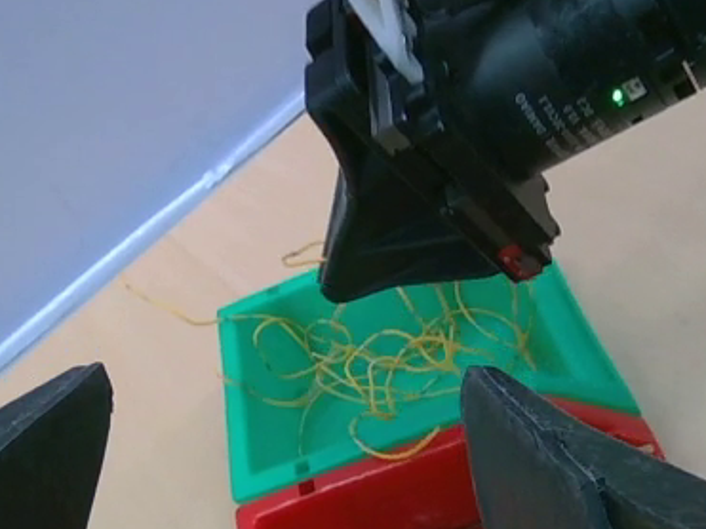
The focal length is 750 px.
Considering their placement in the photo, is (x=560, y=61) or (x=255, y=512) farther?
(x=255, y=512)

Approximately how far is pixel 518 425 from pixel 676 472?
0.084 feet

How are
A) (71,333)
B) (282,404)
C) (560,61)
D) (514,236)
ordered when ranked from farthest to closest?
(71,333) > (282,404) > (514,236) > (560,61)

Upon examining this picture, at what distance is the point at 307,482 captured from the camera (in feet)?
1.02

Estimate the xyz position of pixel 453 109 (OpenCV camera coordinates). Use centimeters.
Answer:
(2.8, -4.2, 20.9)

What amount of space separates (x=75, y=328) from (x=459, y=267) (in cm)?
39.3

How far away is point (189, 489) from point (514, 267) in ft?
0.88

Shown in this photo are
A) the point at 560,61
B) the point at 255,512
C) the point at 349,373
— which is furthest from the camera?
the point at 349,373

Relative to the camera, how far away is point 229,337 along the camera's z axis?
1.263 feet

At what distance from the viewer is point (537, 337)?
37.5 centimetres

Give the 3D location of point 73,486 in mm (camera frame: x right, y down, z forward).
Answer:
(-48, 38, 124)

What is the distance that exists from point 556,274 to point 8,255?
1.356 feet

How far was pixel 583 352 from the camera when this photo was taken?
13.81 inches

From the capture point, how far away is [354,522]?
327 mm

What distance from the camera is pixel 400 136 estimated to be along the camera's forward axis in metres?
0.21

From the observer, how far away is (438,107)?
0.20 m

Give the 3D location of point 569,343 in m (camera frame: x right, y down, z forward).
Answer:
(0.102, 0.037, 0.354)

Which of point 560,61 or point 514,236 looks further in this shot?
point 514,236

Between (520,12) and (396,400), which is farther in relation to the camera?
(396,400)

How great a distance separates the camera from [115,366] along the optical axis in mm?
524

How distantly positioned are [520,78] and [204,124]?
46.2 cm

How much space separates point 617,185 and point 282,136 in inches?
11.24

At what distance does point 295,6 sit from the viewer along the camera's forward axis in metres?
0.64
